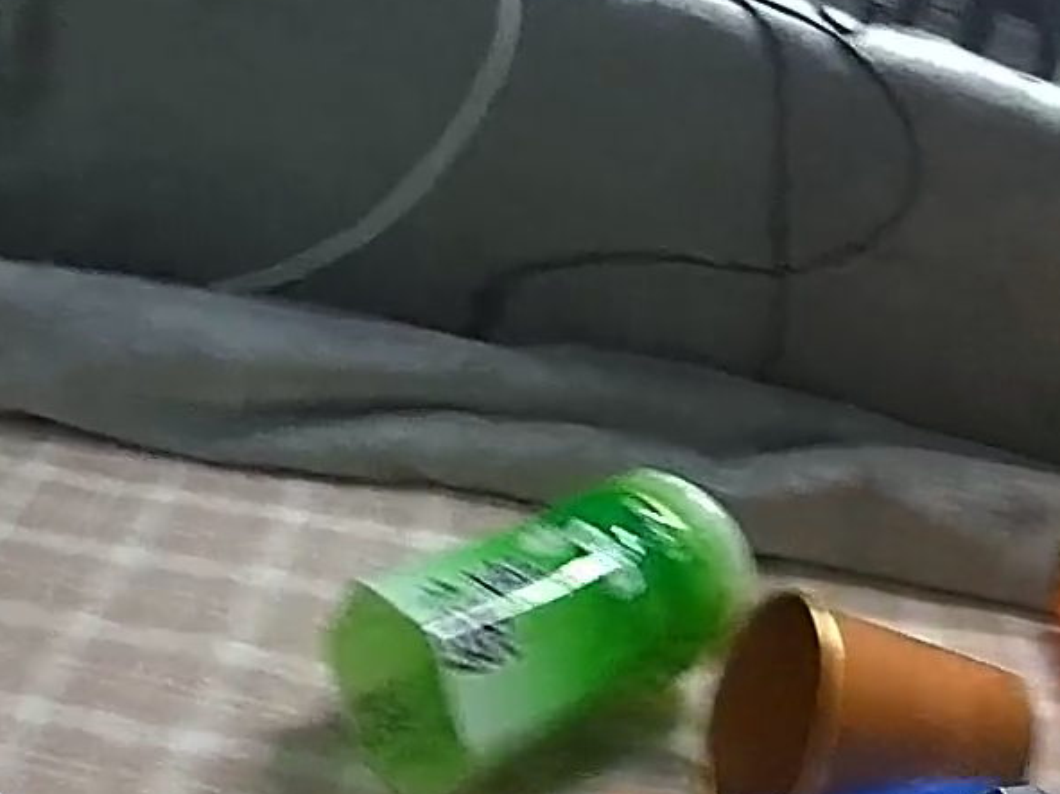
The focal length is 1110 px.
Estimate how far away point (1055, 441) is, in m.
0.431
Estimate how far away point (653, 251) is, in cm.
40.5
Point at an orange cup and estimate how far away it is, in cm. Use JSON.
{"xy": [827, 705], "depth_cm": 25.9}
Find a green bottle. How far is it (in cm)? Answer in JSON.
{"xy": [469, 656], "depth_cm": 25.8}
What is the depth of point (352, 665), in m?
0.288
